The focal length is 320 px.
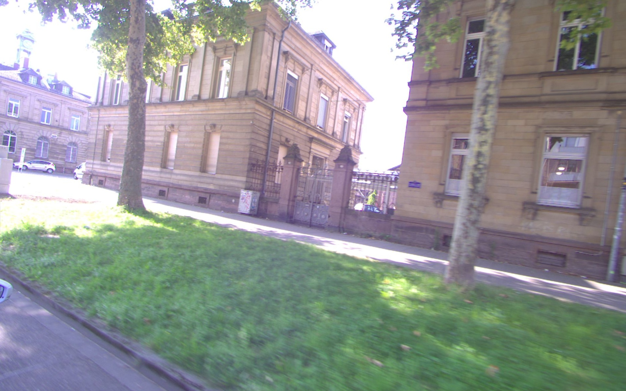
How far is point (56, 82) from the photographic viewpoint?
44438 millimetres

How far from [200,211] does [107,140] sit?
13945 mm

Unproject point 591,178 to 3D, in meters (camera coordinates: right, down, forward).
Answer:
(7.66, -0.69, 8.91)

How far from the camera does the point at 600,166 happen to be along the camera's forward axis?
29.0 ft

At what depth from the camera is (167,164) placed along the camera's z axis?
19070 mm

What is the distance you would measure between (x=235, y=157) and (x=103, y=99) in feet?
46.2

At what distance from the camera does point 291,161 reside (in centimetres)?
1416

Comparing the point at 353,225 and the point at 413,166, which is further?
the point at 353,225

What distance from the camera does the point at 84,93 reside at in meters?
48.7

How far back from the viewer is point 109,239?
6294mm

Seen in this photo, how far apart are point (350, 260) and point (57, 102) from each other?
5360 centimetres

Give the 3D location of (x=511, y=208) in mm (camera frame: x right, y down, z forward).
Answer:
(6021, 112, 9844)

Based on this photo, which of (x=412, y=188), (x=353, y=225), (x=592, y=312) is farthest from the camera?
(x=353, y=225)

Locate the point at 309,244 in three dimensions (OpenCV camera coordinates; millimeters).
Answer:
(-111, 975, 8160)

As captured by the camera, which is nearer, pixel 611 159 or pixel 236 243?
pixel 236 243

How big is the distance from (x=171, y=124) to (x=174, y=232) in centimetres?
1284

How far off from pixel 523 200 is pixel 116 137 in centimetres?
2325

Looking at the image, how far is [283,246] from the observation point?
769 centimetres

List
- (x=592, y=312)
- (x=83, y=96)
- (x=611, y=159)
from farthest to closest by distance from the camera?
(x=83, y=96), (x=611, y=159), (x=592, y=312)

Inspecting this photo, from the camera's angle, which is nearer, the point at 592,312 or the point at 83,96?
the point at 592,312

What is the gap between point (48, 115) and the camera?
1702 inches

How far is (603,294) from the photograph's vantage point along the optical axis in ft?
21.6

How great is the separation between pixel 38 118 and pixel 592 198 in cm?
5627
